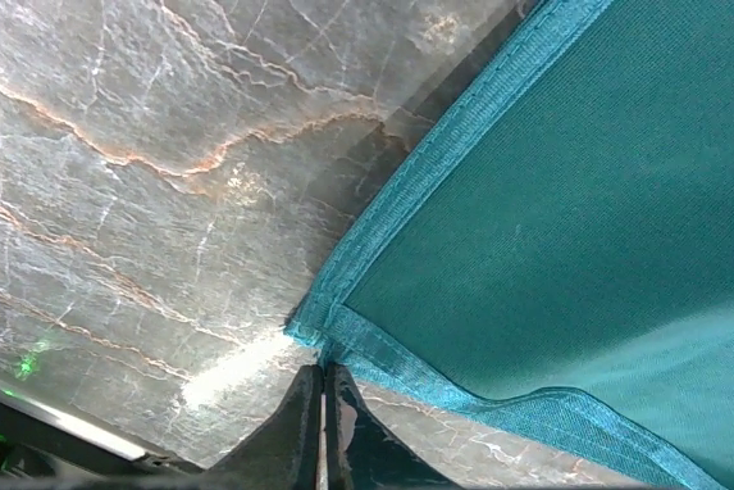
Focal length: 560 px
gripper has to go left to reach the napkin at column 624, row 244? No
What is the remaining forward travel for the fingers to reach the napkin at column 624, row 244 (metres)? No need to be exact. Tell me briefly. 0.02 meters or so.
